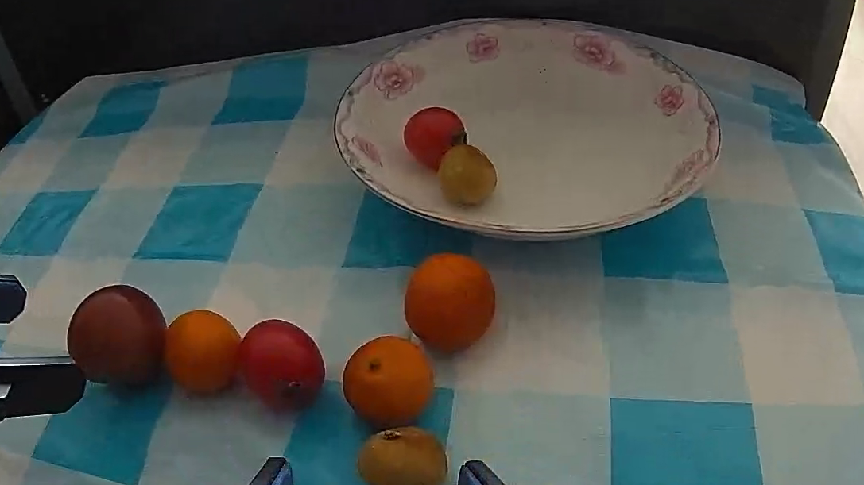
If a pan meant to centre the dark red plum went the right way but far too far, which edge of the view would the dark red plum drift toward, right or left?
Right.
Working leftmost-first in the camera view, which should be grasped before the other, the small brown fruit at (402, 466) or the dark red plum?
The dark red plum.
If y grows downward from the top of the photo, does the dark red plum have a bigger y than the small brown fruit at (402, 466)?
No.
